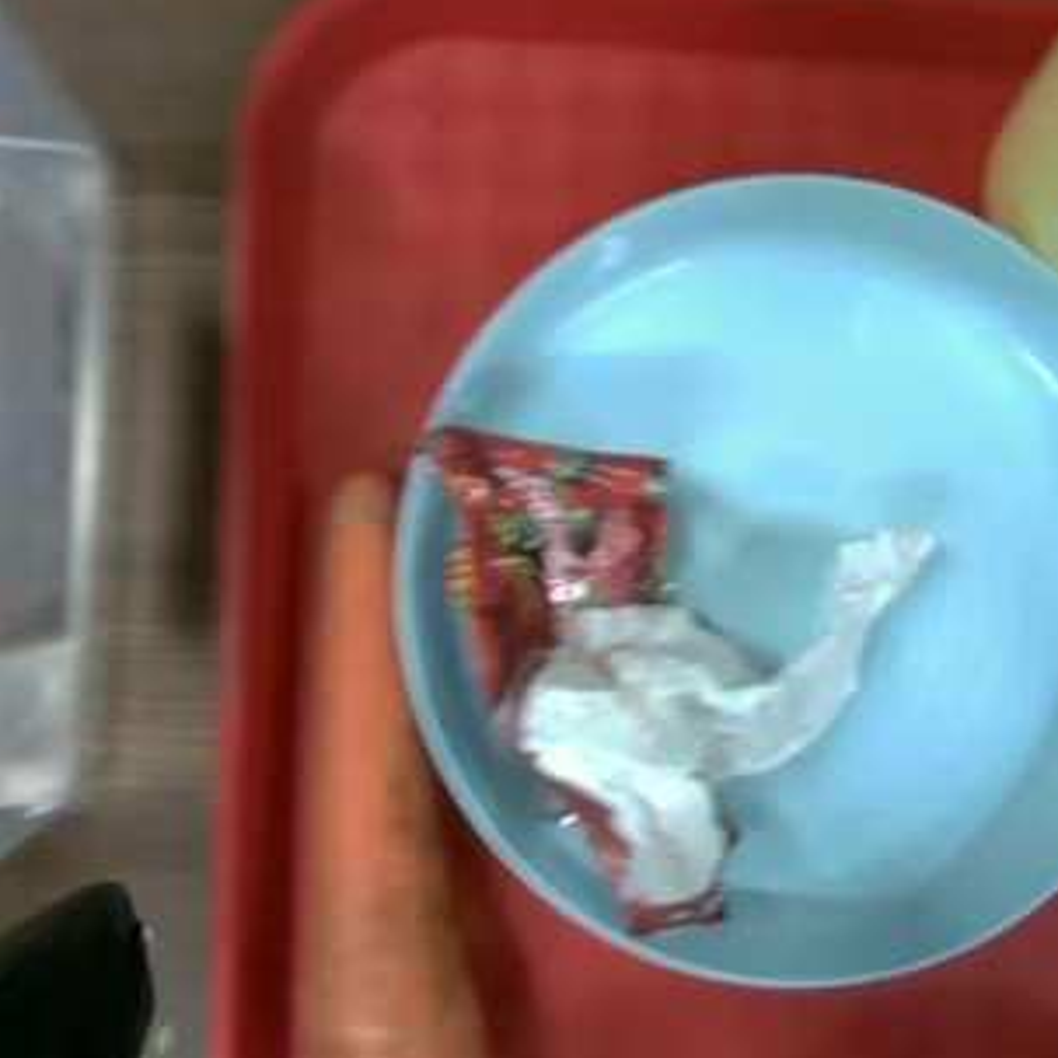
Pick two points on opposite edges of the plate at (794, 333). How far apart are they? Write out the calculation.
Physical size ≈ 18.4 cm
Opposite edges: (797, 176), (797, 982)
Size in the image = 982 - 176 = 806 px
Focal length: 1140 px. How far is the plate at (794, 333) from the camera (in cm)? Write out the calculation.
Depth = focal length * physical size / size in the image = 1140 * 18.4 / 806 = 26.0 cm
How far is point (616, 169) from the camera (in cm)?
27.7
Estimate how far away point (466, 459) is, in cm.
24.6
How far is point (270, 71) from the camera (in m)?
0.257
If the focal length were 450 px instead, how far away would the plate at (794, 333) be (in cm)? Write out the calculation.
Depth = focal length * physical size / size in the image = 450 * 18.4 / 806 = 10.3 cm
